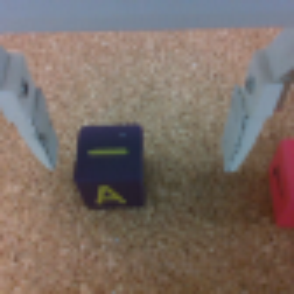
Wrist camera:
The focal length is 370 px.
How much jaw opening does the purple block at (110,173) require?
Measured across, the purple block at (110,173) comes to 34 millimetres.
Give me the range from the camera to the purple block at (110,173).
The distance from the camera to the purple block at (110,173) is 185 millimetres.
